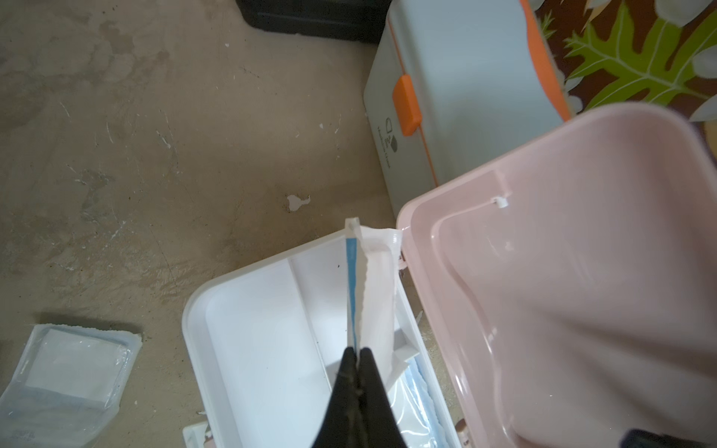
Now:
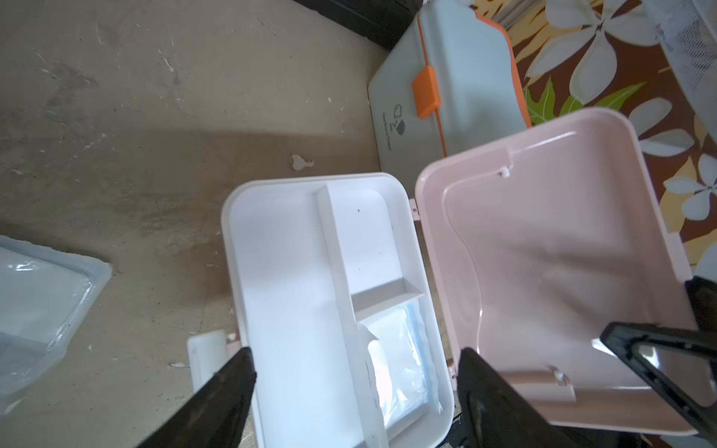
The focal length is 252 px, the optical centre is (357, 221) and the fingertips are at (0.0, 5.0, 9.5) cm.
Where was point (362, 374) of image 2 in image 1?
out of view
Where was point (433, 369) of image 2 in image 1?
[442, 431]
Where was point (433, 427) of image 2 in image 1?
out of view
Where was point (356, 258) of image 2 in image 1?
[341, 318]
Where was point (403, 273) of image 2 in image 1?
[399, 324]
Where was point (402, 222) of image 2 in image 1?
[387, 271]
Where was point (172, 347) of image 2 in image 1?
[198, 397]
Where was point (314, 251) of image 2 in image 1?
[298, 320]
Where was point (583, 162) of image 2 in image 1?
[610, 175]
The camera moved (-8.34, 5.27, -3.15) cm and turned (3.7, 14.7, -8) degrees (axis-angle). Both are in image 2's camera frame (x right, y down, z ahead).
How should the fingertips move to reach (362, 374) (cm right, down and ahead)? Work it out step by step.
Match in image 1: out of view, so can't triangulate
Depth by eye ~ 18.9 cm
Right of the camera ~ 0.4 cm
Down from the camera ~ 10.8 cm
From the fingertips = (right, down, depth) - fingertips = (0.4, 10.8, 18.9) - (0.0, 5.0, 9.5) = (0.4, 5.8, 9.4) cm
If I closed now, would that point be between the fingertips? no
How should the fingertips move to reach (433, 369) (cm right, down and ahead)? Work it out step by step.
Match in image 1: (442, 431)
Lens distortion: small
Corrected for the turn = (442, 431) rotated by (-3.7, -14.7, 8) degrees = (346, 457)
Disparity in y = 457 - 369 = 88 px
Pixels from centre = 457 - 221 = 236 px
Depth = (focal length * move down - pixels from centre * move ahead) / disparity = (252 * 5.27 - 236 * (-3.15)) / 88 = (1328.04 - (-743.4)) / 88 = 2071.44 / 88 = 23.5 cm
Right of the camera ~ 7.1 cm
Down from the camera ~ 13.0 cm
From the fingertips = (right, down, depth) - fingertips = (7.1, 13.0, 23.5) - (0.0, 5.0, 9.5) = (7.1, 8.0, 14.0) cm
If I closed now, would that point be between the fingertips? no
